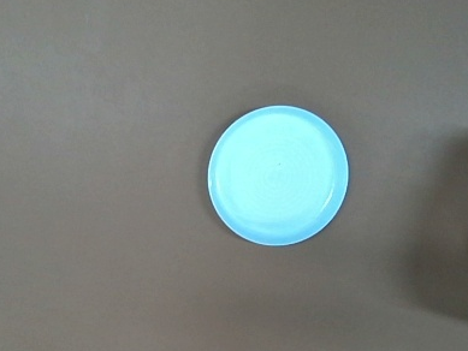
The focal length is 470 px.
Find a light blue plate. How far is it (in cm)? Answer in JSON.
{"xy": [278, 172], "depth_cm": 63.4}
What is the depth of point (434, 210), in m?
0.636
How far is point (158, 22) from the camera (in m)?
0.610
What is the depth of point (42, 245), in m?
0.675
